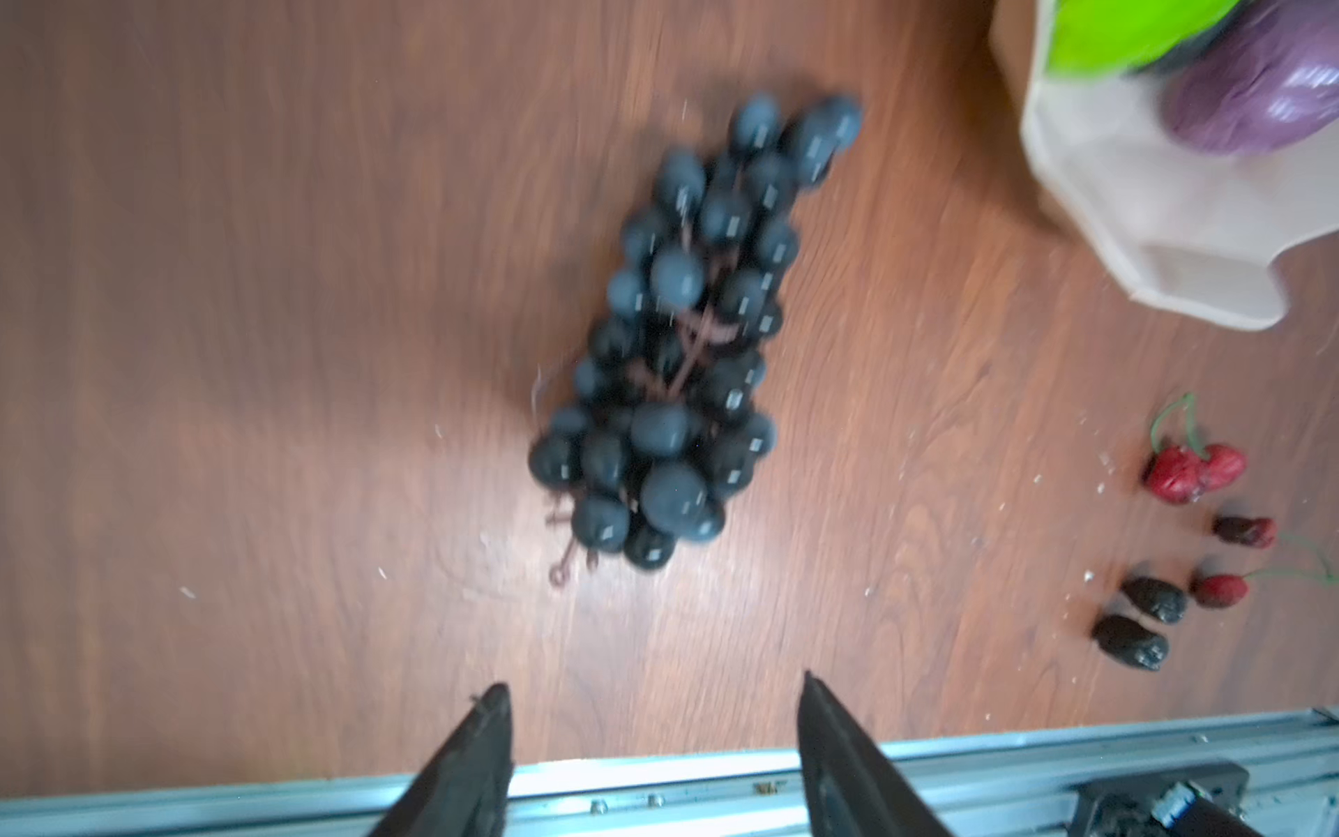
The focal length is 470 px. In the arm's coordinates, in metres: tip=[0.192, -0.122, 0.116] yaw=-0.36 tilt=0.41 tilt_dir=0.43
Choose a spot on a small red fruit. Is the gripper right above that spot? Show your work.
Small red fruit: at (1178, 475)
Where the gripper would land: (578, 515)
Error right in the image ≈ 0.361 m
Error up in the image ≈ -0.009 m, ignoring height (the point only appears above the landing spot because of the viewpoint)
Image right, in the arm's axes = (cos(yaw), sin(yaw)) = (cos(-0.36), sin(-0.36)) = (0.936, -0.352)
Image up, in the arm's axes = (-sin(yaw), cos(yaw)) = (0.352, 0.936)
Move = error right * image right + error up * image up = 0.361 * (0.936, -0.352) + (-0.009) * (0.352, 0.936) = (0.335, -0.135) m
Goal = tip + move = (0.192, -0.122) + (0.335, -0.135) = (0.527, -0.257) m
Distance to move = sqrt(0.335^2 + (-0.135)^2) = 0.361 m
Lined up (within 0.02 m)? 0.361 >= 0.02, so no
